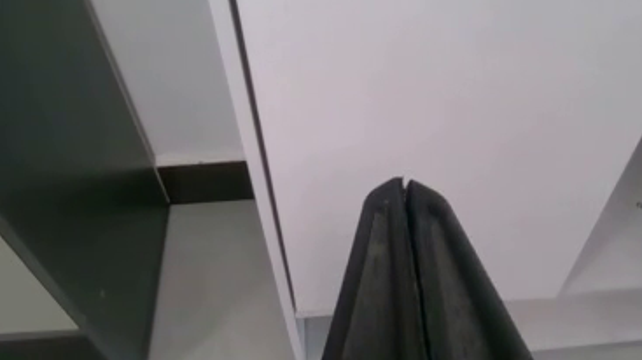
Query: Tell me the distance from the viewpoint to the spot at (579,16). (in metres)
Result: The range from the camera to the spot at (579,16) is 0.279 m.
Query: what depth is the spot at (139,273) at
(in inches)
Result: Looking through the camera, the spot at (139,273) is about 24.3 in away.
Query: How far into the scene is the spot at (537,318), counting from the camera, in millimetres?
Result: The range from the camera to the spot at (537,318) is 580 mm.
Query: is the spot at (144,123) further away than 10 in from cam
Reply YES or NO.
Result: YES
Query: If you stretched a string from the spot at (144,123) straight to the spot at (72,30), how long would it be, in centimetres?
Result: Taking depth into account, the spot at (144,123) and the spot at (72,30) are 16.2 cm apart.
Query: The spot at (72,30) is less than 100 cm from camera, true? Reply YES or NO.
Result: YES
